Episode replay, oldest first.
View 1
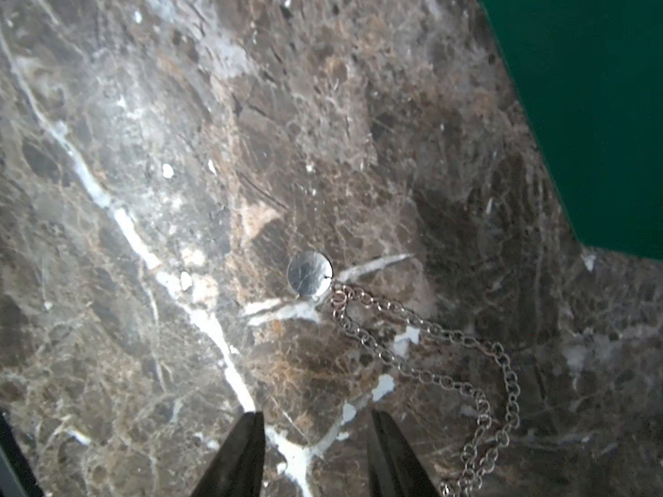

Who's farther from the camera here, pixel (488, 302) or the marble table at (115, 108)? pixel (488, 302)
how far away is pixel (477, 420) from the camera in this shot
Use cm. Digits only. 14.6
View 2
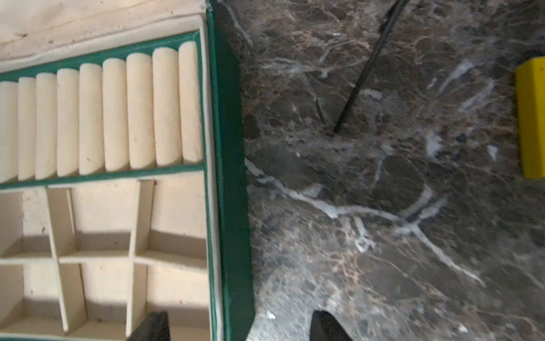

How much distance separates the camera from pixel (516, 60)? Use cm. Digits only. 18.0
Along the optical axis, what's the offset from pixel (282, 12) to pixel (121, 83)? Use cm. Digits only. -5.0
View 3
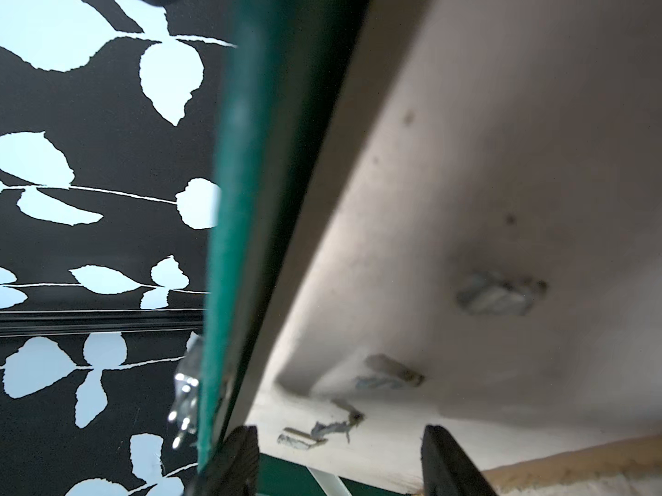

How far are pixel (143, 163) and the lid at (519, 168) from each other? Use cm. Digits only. 46.9
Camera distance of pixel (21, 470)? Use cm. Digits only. 46.4
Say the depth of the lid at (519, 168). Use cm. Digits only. 4.1
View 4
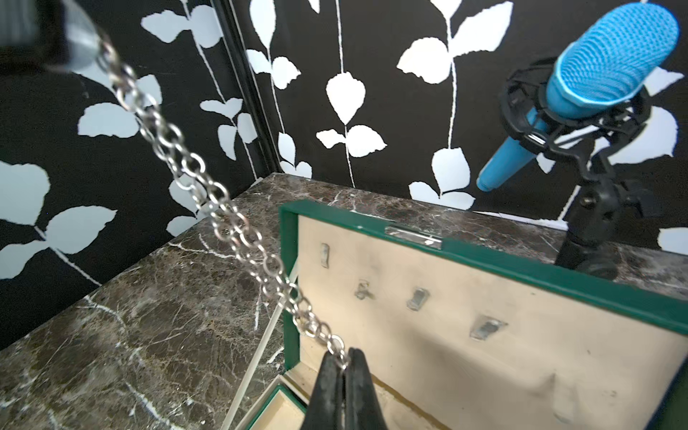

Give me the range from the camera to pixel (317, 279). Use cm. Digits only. 20.7
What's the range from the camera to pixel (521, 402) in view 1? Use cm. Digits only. 14.8
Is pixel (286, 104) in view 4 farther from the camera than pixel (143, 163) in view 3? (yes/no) Yes.
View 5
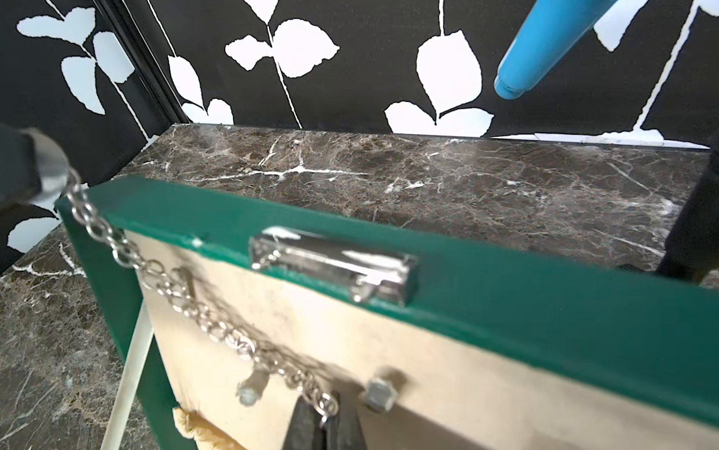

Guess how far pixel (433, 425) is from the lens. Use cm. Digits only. 9.0
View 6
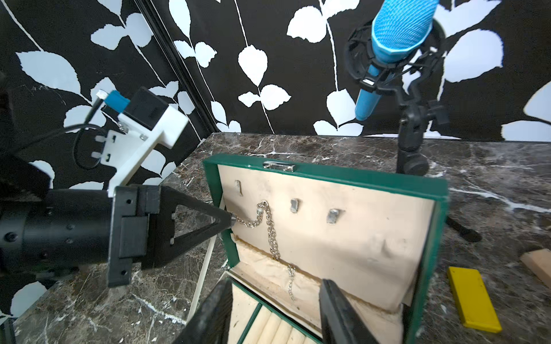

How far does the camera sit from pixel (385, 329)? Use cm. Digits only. 16.6
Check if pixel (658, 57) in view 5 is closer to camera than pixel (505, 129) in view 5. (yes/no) Yes.
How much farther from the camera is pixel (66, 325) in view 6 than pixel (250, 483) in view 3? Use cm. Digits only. 29.6
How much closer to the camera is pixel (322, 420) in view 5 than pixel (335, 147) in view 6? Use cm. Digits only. 39.5
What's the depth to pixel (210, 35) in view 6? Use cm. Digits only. 53.8
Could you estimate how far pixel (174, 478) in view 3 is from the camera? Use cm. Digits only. 51.8
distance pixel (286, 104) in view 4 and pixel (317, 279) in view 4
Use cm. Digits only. 54.3
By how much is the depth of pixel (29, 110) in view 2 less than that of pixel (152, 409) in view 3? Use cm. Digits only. 41.6
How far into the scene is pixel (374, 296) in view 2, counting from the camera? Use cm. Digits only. 18.2
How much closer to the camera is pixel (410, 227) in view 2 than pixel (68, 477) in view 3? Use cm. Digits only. 29.4
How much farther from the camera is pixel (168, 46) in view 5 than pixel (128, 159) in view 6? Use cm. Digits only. 37.7
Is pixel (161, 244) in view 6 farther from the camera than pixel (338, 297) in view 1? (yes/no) Yes.
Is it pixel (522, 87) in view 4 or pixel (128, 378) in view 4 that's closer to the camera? pixel (522, 87) in view 4
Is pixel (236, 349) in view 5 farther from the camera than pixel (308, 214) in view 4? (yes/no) No.
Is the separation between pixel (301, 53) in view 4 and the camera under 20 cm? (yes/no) No.
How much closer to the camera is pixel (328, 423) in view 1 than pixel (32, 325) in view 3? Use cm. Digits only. 43.3
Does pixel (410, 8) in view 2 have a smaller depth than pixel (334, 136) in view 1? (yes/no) No.
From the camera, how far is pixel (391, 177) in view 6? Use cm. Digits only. 13.1
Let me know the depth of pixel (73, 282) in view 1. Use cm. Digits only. 11.5
